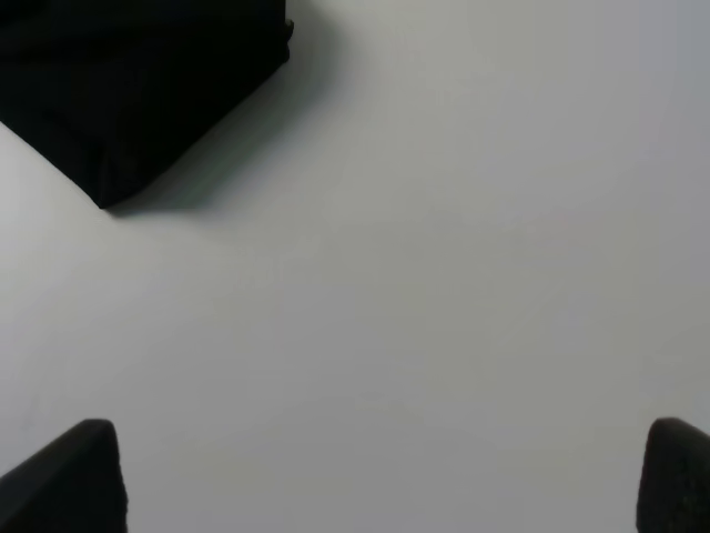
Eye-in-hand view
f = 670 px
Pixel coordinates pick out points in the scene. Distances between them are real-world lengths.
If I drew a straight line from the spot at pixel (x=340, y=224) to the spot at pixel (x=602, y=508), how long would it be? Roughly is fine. 206 mm
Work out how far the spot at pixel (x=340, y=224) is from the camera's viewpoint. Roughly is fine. The spot at pixel (x=340, y=224) sits about 389 mm away.
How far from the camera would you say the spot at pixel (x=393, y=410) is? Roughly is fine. Roughly 360 mm from the viewpoint.
